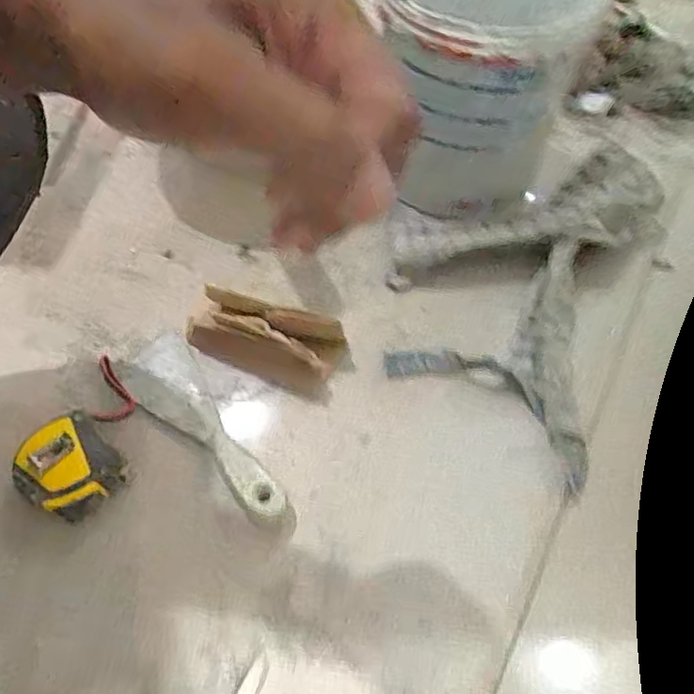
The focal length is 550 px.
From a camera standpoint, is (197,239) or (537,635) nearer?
(537,635)

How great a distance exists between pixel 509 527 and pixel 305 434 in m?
0.18

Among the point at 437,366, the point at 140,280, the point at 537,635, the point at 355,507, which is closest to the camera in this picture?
the point at 537,635

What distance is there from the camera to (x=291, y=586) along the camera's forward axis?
40.5 cm

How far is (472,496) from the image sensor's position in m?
0.43

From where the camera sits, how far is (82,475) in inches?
16.23

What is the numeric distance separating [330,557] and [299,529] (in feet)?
0.10

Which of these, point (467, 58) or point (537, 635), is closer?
point (537, 635)

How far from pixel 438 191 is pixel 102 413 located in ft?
1.26

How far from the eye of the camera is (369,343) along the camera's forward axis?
510mm

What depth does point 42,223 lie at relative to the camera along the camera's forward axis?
1.896 feet

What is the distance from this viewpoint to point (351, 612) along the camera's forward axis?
0.40 meters

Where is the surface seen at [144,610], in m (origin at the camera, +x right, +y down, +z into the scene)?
(-0.147, 0.191, 0.399)

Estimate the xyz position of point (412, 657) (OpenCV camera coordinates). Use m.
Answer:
(0.044, 0.211, 0.375)

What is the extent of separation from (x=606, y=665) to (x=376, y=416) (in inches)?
9.37

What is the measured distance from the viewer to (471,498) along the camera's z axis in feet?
1.42

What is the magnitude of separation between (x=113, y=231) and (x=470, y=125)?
37.7 centimetres

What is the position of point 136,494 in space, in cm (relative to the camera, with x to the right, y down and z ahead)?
(-16.6, 11.6, 43.6)

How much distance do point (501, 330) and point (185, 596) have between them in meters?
0.34

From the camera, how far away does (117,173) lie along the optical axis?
62.3cm

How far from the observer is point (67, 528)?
0.43m

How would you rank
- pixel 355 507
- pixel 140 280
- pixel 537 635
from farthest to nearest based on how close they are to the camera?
pixel 140 280 > pixel 355 507 > pixel 537 635

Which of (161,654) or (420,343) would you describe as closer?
(161,654)
